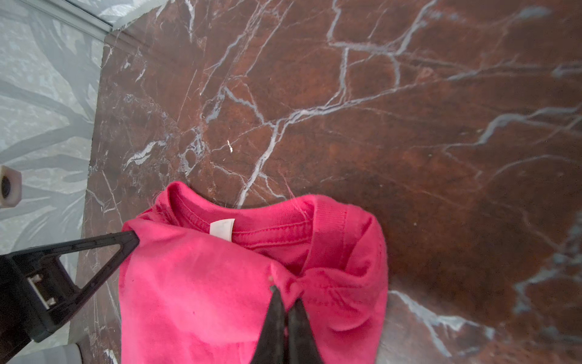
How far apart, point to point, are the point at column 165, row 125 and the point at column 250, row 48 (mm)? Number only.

142

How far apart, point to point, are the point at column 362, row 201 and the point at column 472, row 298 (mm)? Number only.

61

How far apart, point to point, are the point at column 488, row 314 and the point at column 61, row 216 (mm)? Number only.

668

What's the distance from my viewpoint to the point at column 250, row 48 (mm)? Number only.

173

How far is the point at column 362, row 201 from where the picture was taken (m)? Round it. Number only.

0.12

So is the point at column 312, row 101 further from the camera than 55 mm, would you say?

Yes

